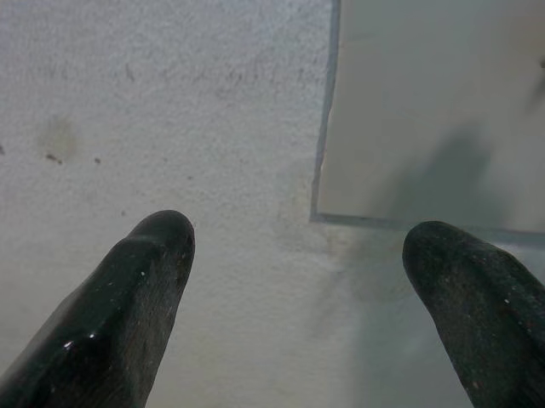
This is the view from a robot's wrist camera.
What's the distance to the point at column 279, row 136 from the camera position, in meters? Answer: 0.166 meters
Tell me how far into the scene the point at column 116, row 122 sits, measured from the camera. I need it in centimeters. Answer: 17.2 centimeters
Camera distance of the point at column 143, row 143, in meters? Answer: 0.175 meters
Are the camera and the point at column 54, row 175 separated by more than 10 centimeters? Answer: yes
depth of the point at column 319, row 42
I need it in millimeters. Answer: 148 millimeters
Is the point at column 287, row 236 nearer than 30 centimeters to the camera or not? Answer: yes
